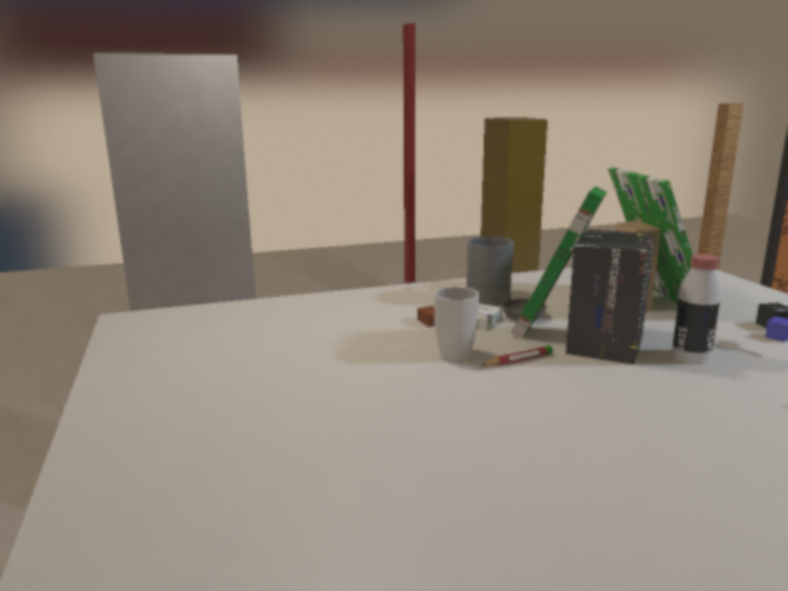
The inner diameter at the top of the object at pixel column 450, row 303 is 5.3cm.
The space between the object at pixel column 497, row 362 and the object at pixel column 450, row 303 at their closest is 3.1cm.
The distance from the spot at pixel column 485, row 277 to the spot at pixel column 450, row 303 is 22.4cm.
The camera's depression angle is 18 deg.
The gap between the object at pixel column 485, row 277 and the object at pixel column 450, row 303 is 16.6cm.
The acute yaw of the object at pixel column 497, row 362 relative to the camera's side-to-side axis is 26 deg.
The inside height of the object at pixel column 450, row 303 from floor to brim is 7.7cm.
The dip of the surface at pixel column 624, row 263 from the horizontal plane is 90 deg.
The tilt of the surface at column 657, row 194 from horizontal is 65 deg.
